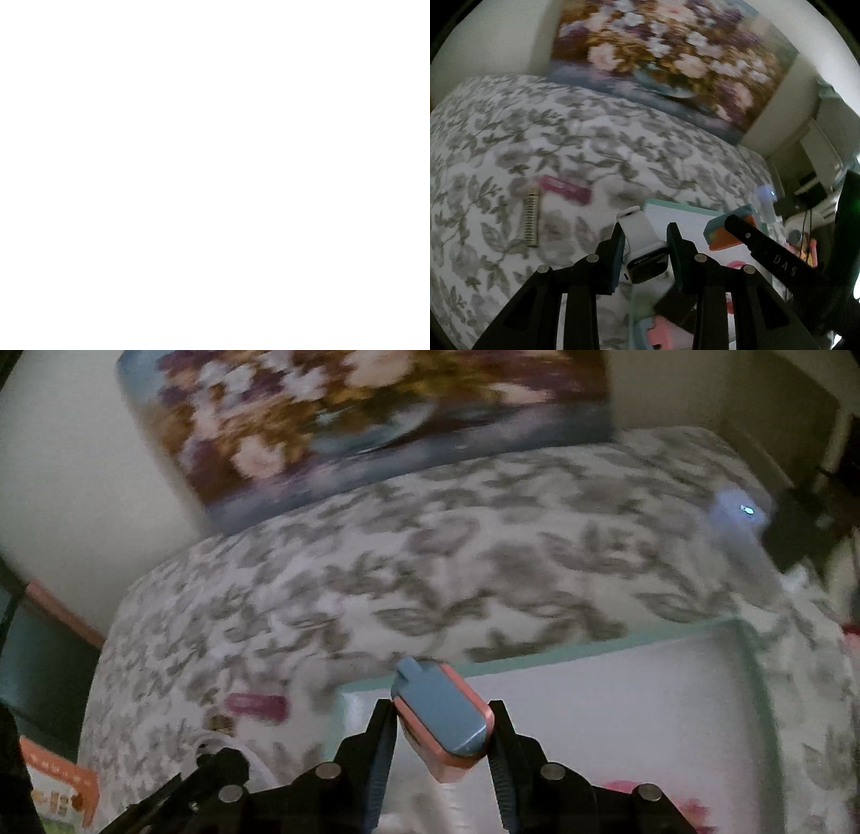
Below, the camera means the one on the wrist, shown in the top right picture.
Question: What's the depth to the mint-rimmed white tray seen at x=658, y=206?
Answer: 9.4 in

Question: closest to cam between the leaf-print bedspread seen at x=510, y=135 and the white-strapped smartwatch seen at x=645, y=250?
Answer: the white-strapped smartwatch

Question: Say which is more distant from the camera: the pink stick seen at x=566, y=189 or the beige comb seen at x=531, y=218.
Answer: the pink stick

